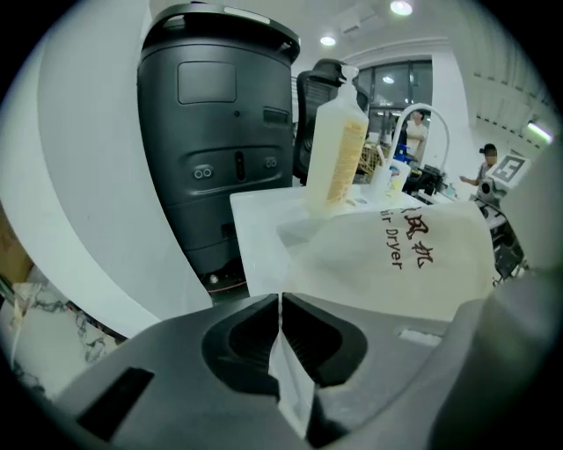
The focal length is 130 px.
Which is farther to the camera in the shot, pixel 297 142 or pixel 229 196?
pixel 297 142

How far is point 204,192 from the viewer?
14.05 inches

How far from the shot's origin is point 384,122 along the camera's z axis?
3.32 m

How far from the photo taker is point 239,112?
30.1 cm

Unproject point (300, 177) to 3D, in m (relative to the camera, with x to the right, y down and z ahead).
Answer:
(0.147, -0.363, 0.951)

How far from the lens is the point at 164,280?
215 mm

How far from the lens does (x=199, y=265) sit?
0.46 meters

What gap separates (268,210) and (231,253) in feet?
1.09

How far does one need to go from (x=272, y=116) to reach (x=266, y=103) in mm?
48

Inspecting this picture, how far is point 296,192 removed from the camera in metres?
0.33

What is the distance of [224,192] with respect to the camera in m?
0.39

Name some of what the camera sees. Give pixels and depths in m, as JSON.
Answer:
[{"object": "tall dark grey lidded bin", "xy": [220, 149], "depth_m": 0.327}]

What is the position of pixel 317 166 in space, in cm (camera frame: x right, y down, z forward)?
(7.5, -12.4, 25.4)

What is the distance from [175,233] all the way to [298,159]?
0.80 meters

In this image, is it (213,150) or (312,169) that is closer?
(312,169)

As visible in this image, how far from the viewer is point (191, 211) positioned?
360mm

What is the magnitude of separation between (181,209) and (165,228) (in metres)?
0.09

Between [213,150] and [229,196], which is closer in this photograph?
[213,150]
